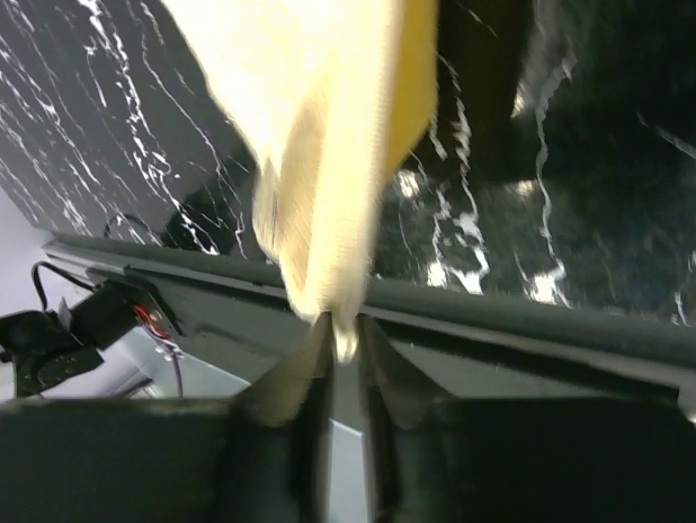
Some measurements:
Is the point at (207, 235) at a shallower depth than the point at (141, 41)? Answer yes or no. no
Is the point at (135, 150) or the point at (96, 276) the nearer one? the point at (135, 150)
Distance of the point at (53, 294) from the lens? 0.720 meters
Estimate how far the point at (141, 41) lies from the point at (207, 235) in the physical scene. 0.130 meters
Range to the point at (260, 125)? 0.195 meters
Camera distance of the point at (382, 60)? 0.123 meters
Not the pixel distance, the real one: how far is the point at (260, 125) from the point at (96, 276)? 0.470 meters
